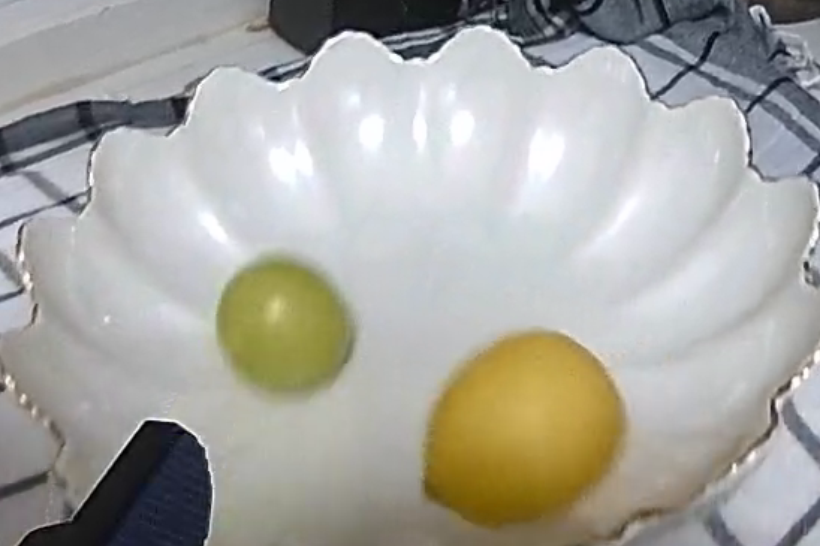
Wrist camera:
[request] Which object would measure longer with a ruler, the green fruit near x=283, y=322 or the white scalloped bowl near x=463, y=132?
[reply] white scalloped bowl
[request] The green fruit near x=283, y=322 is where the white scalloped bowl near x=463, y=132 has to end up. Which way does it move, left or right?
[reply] left
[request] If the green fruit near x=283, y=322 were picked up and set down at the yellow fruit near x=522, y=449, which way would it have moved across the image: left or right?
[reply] right
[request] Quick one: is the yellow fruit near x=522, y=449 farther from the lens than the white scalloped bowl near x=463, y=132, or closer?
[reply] closer
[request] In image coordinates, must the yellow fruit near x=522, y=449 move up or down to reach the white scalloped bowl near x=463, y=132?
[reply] up
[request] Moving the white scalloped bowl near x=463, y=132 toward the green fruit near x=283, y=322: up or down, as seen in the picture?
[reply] down
